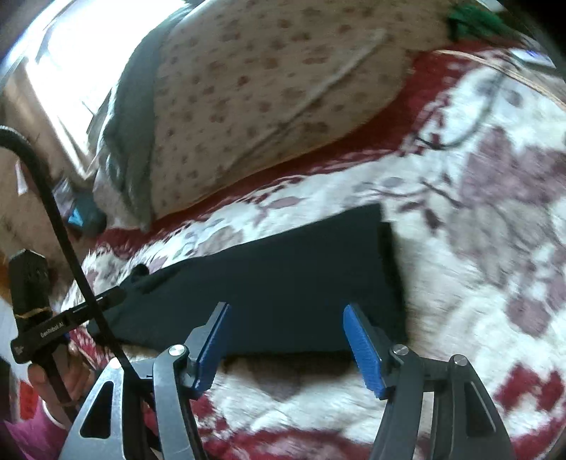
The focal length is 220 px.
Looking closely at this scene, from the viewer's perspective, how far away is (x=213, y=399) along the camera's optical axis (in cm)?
14.9

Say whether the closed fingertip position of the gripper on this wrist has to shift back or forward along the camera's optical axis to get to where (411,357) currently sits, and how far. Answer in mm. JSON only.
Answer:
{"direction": "back", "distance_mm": 66}

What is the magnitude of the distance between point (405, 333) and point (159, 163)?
70.4 centimetres

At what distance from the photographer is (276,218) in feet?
0.858

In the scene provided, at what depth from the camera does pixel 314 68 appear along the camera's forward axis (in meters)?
0.315

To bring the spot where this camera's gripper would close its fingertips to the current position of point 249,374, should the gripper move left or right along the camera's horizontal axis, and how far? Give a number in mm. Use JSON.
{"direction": "left", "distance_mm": 29}

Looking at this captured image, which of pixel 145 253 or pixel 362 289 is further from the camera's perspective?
pixel 145 253

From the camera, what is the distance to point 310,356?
140 millimetres

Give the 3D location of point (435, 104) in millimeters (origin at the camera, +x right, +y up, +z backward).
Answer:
(195, 190, -183)

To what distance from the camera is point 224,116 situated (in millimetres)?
423

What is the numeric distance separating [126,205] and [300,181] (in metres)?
0.712

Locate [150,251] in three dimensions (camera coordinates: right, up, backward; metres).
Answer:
(-0.350, -0.001, -0.489)

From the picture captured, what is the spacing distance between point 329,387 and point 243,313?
0.280 ft

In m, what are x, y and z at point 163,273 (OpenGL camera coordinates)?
(-0.172, -0.033, -0.272)

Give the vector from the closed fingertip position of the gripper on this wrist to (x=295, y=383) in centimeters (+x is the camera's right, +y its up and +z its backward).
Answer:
(0.6, -5.7, -0.4)

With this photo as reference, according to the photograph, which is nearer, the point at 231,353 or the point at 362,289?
the point at 362,289

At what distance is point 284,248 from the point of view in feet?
0.582

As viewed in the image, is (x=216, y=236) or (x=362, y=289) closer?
(x=362, y=289)

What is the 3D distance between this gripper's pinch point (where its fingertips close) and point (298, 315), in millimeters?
11

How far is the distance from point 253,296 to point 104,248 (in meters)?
0.840

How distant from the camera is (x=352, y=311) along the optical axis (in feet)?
0.324

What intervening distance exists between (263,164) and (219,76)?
0.872ft

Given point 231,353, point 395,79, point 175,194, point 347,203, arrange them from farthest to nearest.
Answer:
point 175,194
point 395,79
point 347,203
point 231,353

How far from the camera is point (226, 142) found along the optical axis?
44.0 cm

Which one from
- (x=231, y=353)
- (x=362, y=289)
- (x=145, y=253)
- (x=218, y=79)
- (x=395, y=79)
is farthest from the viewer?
(x=145, y=253)

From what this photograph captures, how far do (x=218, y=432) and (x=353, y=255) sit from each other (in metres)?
0.180

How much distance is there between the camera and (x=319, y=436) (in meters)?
0.100
